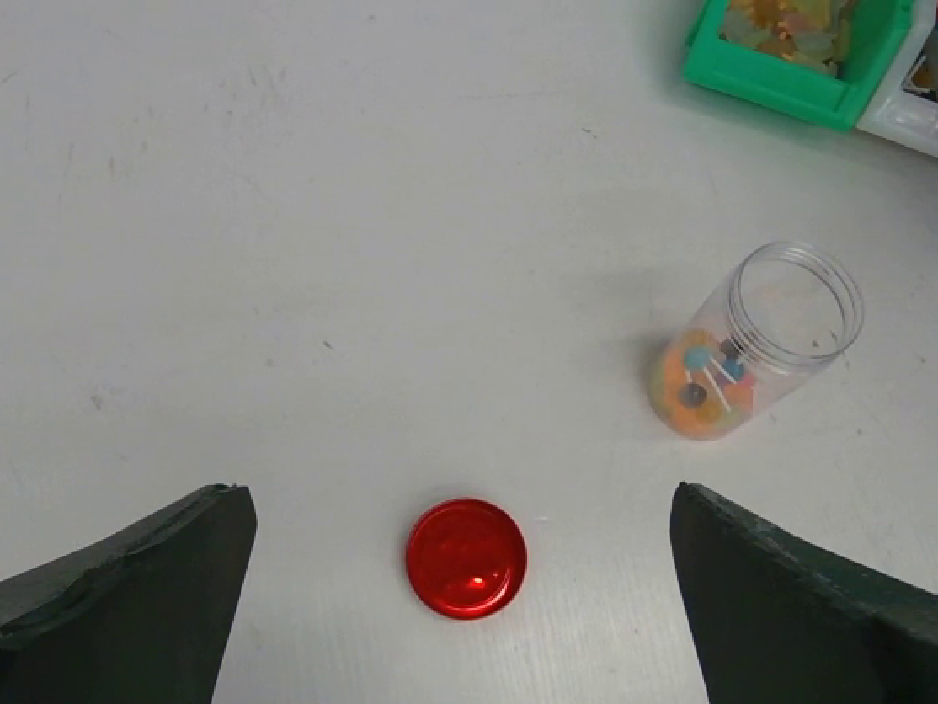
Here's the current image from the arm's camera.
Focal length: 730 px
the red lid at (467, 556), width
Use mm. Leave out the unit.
65
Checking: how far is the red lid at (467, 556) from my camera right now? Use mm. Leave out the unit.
397
